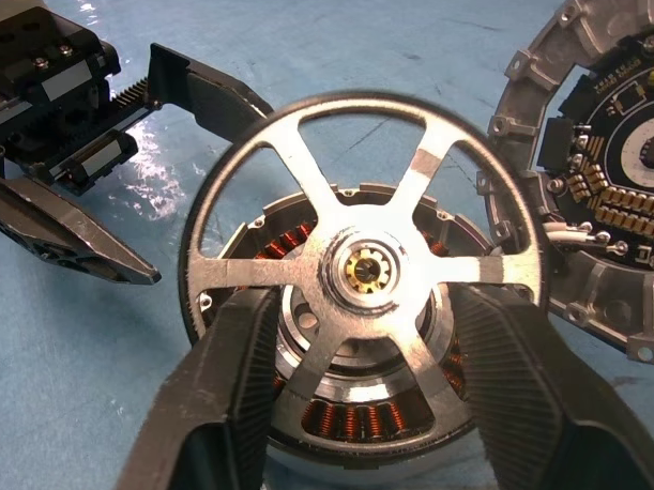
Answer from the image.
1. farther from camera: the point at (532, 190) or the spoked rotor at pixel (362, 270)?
point at (532, 190)
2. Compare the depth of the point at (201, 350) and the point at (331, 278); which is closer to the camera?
point at (201, 350)
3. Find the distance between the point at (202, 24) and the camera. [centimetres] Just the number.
35.9
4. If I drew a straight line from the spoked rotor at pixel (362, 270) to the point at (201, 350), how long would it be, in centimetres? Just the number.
3.7
